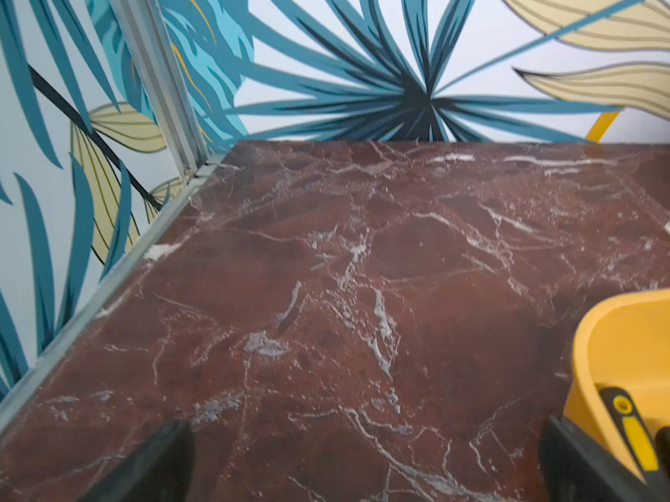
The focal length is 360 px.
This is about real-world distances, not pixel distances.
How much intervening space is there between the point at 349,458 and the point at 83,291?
31.6 centimetres

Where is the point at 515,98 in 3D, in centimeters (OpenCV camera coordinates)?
(21.1, -16.7, 39.8)

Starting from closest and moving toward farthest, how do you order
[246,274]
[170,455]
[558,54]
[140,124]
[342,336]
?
1. [170,455]
2. [342,336]
3. [246,274]
4. [558,54]
5. [140,124]

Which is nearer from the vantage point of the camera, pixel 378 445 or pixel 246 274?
pixel 378 445

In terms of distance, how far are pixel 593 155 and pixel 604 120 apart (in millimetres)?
50

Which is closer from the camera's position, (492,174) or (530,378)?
(530,378)

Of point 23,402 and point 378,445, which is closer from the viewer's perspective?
point 378,445

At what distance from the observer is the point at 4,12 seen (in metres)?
0.294

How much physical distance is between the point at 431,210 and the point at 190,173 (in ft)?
1.104

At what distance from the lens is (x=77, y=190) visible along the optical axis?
36.6 cm

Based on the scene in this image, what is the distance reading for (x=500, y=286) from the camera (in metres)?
0.272

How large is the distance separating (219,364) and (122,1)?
14.52 inches

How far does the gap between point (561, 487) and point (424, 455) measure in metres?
0.125

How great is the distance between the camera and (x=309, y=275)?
30.4 cm

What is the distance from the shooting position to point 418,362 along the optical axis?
0.777ft

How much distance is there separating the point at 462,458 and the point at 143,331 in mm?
231

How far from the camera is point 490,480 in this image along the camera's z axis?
186 millimetres

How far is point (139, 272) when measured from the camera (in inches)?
13.02

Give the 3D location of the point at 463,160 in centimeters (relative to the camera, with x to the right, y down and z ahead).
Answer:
(15.0, -9.9, 40.5)

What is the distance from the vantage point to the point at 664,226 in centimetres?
29.5

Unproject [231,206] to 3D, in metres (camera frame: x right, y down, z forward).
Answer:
(-0.106, -0.044, 0.387)

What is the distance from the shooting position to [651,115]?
38.3cm

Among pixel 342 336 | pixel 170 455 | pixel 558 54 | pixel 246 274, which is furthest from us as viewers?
pixel 558 54
